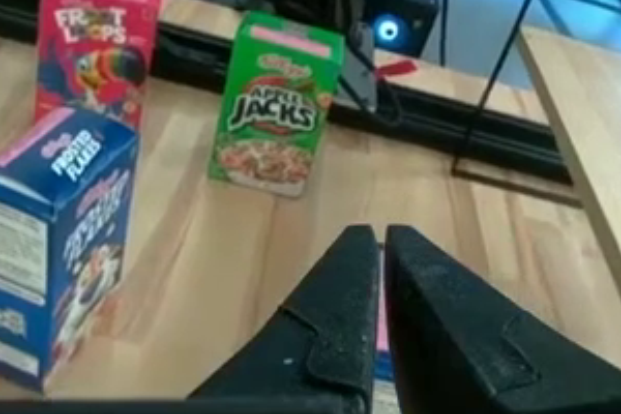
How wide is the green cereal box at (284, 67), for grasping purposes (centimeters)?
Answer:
Looks like 7.1 centimeters.
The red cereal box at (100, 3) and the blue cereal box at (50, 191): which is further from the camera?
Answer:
The red cereal box, it's more distant.
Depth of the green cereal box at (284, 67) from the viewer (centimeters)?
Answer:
44.7 centimeters.
